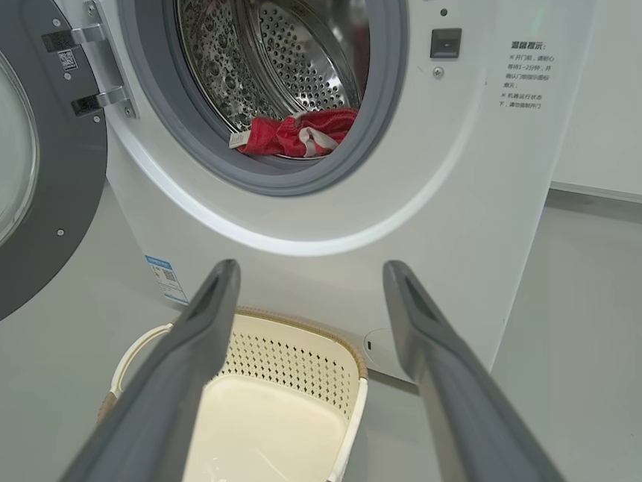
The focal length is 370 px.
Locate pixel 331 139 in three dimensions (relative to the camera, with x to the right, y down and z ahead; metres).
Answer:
(0.012, -0.130, 0.473)

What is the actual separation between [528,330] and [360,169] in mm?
446

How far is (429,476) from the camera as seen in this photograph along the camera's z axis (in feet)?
1.488

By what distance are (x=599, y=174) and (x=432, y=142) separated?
2.203ft

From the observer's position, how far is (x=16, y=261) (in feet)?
1.225

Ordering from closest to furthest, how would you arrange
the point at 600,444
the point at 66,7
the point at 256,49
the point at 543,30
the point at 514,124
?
the point at 543,30 < the point at 514,124 < the point at 66,7 < the point at 600,444 < the point at 256,49

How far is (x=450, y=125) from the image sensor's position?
310mm

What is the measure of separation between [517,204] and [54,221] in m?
0.470

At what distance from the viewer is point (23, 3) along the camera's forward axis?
31.8 cm

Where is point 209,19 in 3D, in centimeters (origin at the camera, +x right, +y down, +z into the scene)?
(-18.7, -37.1, 59.2)

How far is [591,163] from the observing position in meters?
0.783

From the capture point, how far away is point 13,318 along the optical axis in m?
0.675

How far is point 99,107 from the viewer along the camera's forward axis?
0.413m

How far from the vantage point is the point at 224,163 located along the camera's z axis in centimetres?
44.1

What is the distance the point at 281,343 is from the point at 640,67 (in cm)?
77.0

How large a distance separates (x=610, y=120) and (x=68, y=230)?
932mm

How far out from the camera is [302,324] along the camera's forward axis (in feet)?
1.543

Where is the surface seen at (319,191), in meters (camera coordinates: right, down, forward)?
(-0.003, -0.055, 0.409)

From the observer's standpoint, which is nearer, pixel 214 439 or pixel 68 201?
pixel 68 201

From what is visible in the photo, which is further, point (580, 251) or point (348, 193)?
point (580, 251)

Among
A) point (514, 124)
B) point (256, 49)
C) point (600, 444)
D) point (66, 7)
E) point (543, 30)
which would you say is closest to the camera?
point (543, 30)

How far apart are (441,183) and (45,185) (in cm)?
40.3
